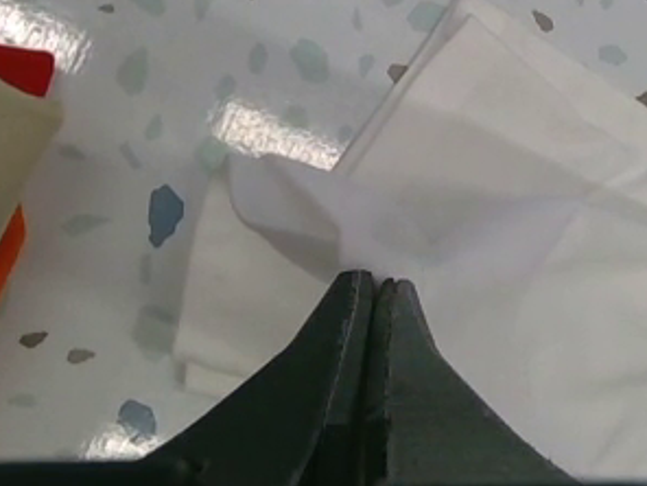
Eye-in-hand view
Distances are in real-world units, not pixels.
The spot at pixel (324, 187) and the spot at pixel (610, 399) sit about fifteen centimetres from each other.
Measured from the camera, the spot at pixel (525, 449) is eight centimetres away.
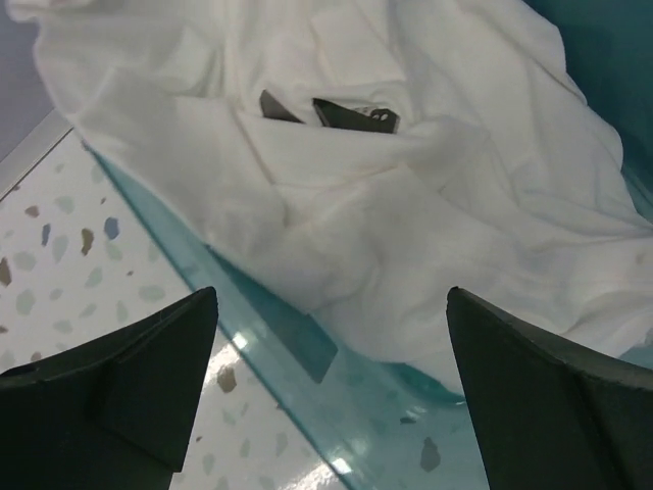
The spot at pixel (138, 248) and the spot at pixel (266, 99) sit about fifteen centimetres from each other.
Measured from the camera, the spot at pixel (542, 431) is eight centimetres away.
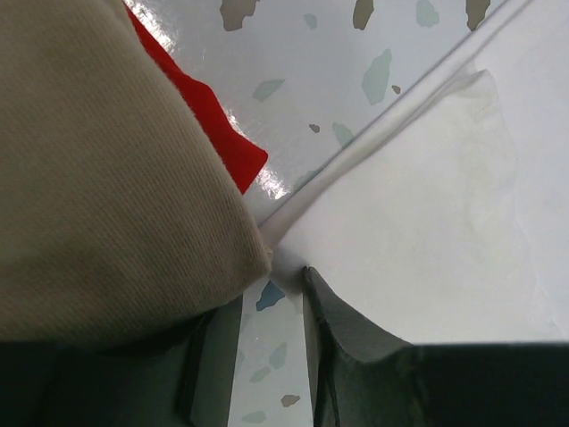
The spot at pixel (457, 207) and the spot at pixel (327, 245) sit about eight centimetres from each other.
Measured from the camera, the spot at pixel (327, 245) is sixteen centimetres away.
